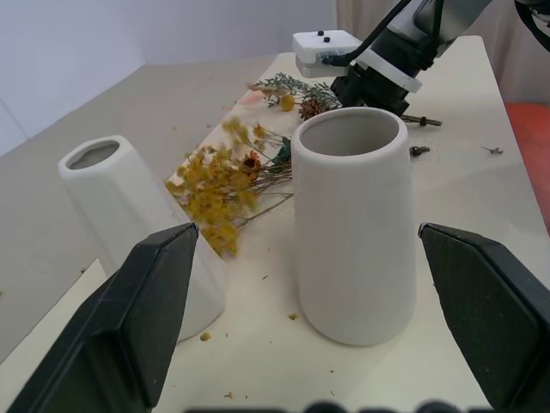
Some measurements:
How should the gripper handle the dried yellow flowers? Hold them lightly by the stems, since the dried blooms could crumble if squeezed.
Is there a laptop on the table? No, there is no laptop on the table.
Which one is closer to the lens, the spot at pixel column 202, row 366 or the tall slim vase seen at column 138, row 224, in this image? tall slim vase seen at column 138, row 224
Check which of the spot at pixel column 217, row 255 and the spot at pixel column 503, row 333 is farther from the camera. spot at pixel column 217, row 255
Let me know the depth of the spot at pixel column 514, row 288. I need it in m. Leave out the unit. 0.062
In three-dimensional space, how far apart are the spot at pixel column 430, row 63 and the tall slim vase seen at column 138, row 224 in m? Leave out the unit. 0.273
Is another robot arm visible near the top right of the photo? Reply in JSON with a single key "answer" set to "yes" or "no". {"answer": "yes"}
